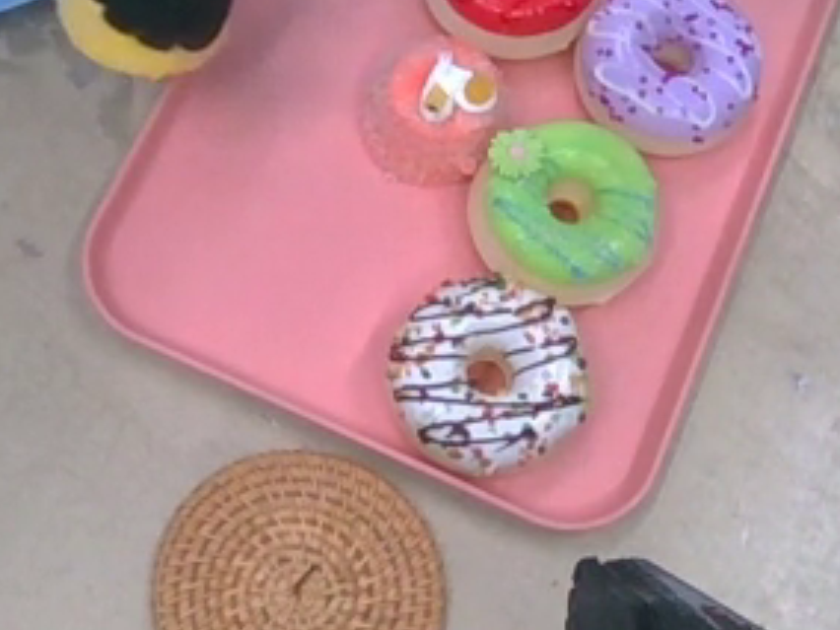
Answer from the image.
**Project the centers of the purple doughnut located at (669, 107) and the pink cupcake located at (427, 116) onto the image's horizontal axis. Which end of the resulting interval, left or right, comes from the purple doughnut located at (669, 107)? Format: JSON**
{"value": "right"}

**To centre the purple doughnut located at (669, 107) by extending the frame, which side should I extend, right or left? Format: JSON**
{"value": "right"}

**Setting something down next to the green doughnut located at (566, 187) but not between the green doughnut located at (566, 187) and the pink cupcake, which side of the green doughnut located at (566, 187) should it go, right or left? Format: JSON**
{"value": "right"}

